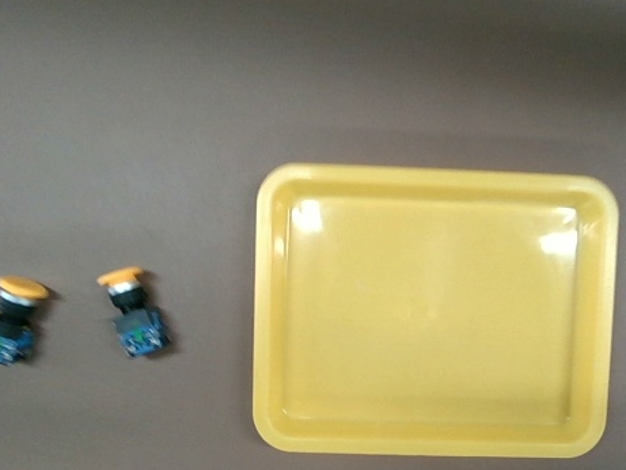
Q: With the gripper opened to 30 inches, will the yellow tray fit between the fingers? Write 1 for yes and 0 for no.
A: 1
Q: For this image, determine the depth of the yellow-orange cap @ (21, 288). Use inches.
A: Depth: 18.8 inches.
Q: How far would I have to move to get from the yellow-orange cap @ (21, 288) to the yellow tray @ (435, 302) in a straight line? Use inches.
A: Roughly 15.2 inches in a straight line.
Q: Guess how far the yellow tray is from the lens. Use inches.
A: 20.3 inches or so.
